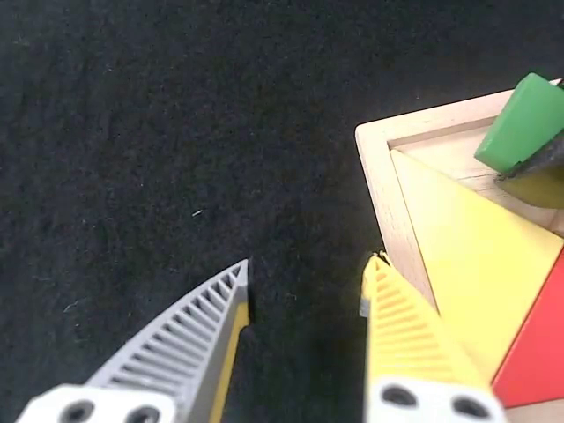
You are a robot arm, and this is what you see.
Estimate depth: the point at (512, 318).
It's about 13.2 cm away.
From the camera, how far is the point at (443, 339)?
9.3 cm from the camera.
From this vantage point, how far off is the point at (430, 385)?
7.7 cm or so.
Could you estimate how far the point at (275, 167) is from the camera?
Its depth is about 16.6 cm.
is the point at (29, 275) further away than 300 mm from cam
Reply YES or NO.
NO
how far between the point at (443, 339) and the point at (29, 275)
Just about 15.6 cm.
